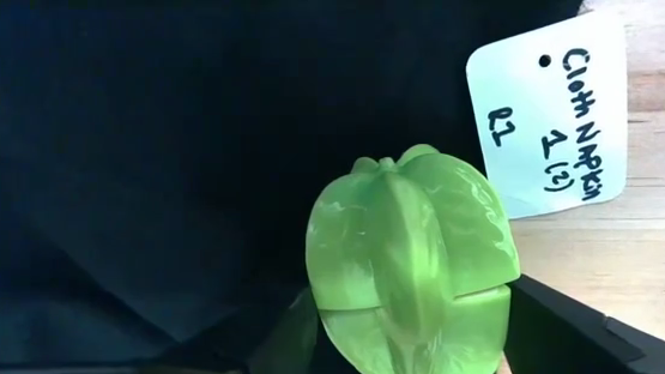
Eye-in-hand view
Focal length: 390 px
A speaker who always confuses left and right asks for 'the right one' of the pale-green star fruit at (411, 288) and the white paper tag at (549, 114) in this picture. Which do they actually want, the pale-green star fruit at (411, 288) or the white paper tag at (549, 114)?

the pale-green star fruit

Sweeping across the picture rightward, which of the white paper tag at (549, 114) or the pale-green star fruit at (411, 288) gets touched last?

the white paper tag

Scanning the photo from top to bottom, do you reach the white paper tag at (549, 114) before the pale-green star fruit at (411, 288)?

yes

